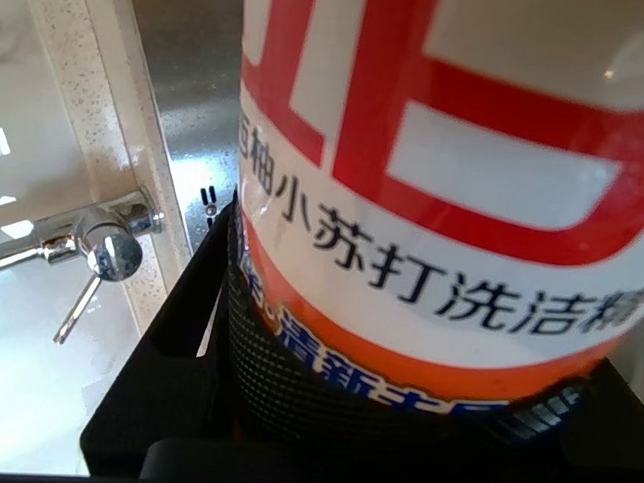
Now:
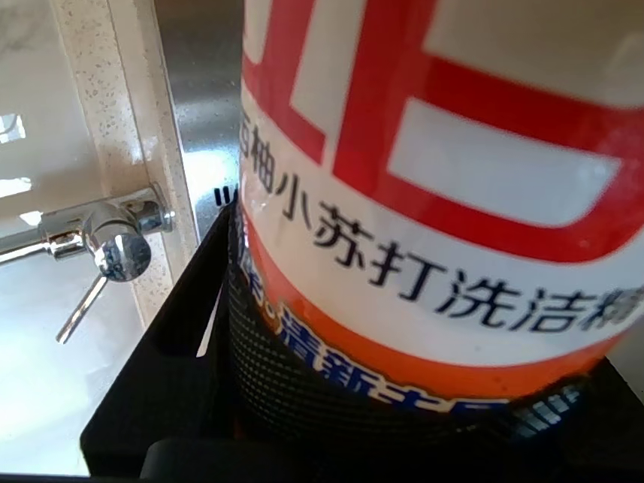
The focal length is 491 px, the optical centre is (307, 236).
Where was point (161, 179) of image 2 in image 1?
[149, 182]
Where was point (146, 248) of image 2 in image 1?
[137, 248]
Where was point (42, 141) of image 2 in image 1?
[32, 150]
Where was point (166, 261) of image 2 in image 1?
[157, 263]
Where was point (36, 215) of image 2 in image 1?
[23, 224]
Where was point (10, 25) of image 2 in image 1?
out of view
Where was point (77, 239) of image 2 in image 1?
[69, 243]
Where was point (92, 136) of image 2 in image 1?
[79, 144]
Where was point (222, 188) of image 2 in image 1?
[208, 187]
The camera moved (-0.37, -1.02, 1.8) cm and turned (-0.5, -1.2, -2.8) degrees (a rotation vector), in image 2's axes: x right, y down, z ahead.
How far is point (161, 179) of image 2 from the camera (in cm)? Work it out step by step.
Match in image 1: (149, 182)
Lens distortion: small
Without the rotation = (149, 182) rotated by (0.5, 1.2, 2.8) degrees = (163, 171)
Parallax in y = 171 − 179 = -8 px, too small to triangulate
Estimated depth ≈ 45.4 cm
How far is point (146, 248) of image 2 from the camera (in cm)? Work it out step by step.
Match in image 1: (137, 248)
Lens distortion: small
Without the rotation = (137, 248) rotated by (0.5, 1.2, 2.8) degrees = (148, 236)
Parallax in y = 236 − 248 = -12 px
Pixels from centre = 236 − 236 = 0 px
Depth = (focal length × move down − pixels from centre × move ahead) / parallax = (491 × (-1.02) − 0 × 1.8) / (-12) = (-500.82 − 0) / (-12) = -500.82 / (-12) = 41.7 cm
